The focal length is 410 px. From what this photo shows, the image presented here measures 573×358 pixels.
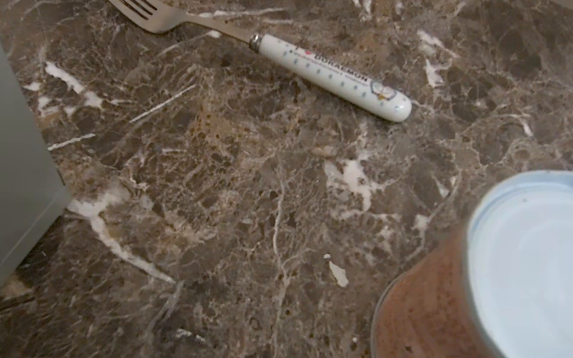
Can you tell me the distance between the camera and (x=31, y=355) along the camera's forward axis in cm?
12.6

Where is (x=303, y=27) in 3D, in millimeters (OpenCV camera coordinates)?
(8, -79, 253)

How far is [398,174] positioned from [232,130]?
8.2 centimetres

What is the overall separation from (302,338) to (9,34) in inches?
8.03

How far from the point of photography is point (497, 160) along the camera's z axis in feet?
0.726

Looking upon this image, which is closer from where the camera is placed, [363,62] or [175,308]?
[175,308]

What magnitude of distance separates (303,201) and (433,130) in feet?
0.276

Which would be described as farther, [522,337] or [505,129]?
[505,129]

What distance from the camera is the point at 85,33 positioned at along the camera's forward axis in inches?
8.61

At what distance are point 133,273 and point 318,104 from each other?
0.124 metres

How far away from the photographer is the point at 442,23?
27.9 centimetres

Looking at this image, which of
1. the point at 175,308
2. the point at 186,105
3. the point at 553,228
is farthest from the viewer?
the point at 186,105

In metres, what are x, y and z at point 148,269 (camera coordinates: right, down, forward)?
(-0.055, 0.033, 0.152)

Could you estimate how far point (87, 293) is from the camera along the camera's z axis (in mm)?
142

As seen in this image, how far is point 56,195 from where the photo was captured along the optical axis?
0.152m

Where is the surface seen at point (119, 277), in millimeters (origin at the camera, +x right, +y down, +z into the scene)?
(-65, 36, 148)

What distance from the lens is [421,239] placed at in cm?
18.5

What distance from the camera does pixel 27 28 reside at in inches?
8.37

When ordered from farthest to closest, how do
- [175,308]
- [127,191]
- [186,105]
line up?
[186,105]
[127,191]
[175,308]

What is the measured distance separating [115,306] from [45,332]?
0.025m

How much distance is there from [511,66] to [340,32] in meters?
0.102

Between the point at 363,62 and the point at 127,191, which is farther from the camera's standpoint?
the point at 363,62

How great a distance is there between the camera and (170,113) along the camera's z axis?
19.9 cm
